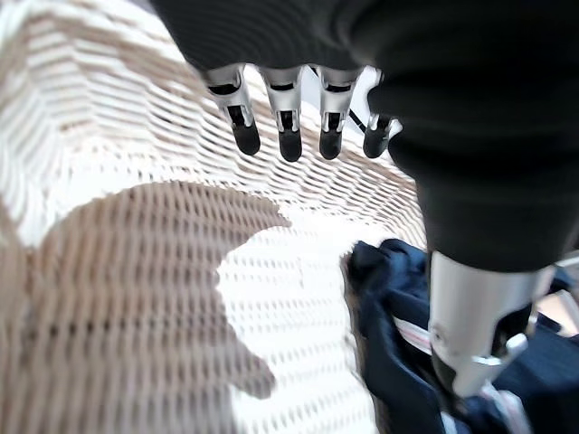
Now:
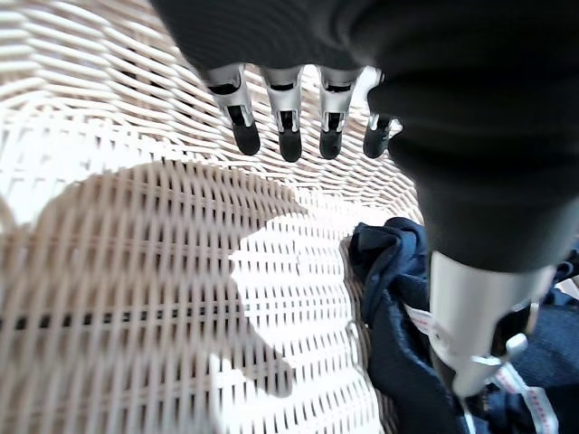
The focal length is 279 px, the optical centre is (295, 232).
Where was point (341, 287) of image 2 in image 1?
[340, 300]
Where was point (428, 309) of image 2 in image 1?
[415, 322]
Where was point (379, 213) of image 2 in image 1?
[377, 231]
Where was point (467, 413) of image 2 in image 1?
[447, 416]
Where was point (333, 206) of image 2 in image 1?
[332, 224]
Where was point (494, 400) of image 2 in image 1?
[473, 405]
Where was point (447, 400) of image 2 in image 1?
[430, 404]
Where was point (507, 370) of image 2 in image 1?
hidden
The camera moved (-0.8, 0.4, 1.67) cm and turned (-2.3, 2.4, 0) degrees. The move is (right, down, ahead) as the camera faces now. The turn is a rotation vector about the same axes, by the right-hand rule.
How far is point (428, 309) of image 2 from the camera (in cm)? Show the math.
Match in image 1: (415, 322)
Lens distortion: small
Corrected for the turn = (415, 322) rotated by (2.3, -2.4, 0) degrees = (400, 308)
Disparity in x = 400 − 428 = -28 px
Pixels from centre = 400 − 295 = 105 px
Depth = (focal length × move right − pixels from centre × move ahead) ÷ disparity = (279 × (-0.8) − 105 × 1.67) ÷ (-28) = (-223.2 − 175.35) ÷ (-28) = -398.55 ÷ (-28) = 14.2 cm
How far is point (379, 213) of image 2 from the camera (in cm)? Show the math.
Match in image 1: (377, 231)
Lens distortion: small
Corrected for the turn = (377, 231) rotated by (2.3, -2.4, 0) degrees = (365, 220)
Disparity in x = 365 − 379 = -14 px
Pixels from centre = 365 − 295 = 70 px
Depth = (focal length × move right − pixels from centre × move ahead) ÷ disparity = (279 × (-0.8) − 70 × 1.67) ÷ (-14) = (-223.2 − 116.9) ÷ (-14) = -340.1 ÷ (-14) = 24.3 cm
